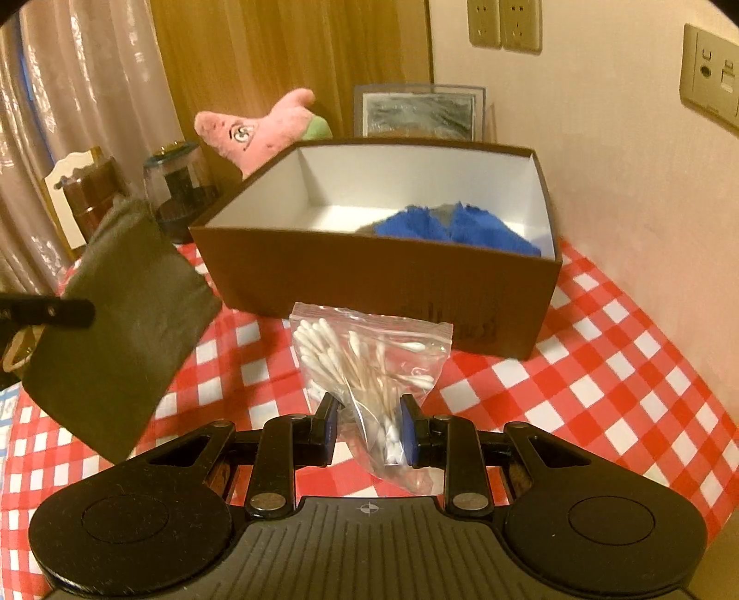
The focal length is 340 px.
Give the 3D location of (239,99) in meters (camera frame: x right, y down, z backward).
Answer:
(-0.233, -0.396, -0.497)

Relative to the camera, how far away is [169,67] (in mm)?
402

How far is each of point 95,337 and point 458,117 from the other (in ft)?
1.80

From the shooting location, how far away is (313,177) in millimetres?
499

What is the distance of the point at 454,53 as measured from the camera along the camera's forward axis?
0.48m

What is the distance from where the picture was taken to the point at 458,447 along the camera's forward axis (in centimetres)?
7.8

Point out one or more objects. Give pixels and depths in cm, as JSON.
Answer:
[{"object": "checked tablecloth", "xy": [601, 369], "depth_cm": 27.7}, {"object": "open brown box", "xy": [370, 277], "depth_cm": 28.2}, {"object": "blue cloth", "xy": [439, 229], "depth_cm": 35.2}]

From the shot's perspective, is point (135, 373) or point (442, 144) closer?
point (135, 373)

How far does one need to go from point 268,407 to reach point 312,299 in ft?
0.36

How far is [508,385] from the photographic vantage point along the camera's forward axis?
0.28 metres

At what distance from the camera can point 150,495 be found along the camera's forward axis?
0.05m

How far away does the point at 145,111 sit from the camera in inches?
39.11

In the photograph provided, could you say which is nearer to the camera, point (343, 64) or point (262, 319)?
point (262, 319)

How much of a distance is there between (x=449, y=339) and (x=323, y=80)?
1.947ft

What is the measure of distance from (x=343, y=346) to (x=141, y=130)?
5.022ft

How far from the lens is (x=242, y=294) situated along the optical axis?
36.0 cm

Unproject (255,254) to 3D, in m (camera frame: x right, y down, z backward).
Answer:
(-0.105, -0.060, -0.304)

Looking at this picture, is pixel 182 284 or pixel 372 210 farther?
pixel 372 210
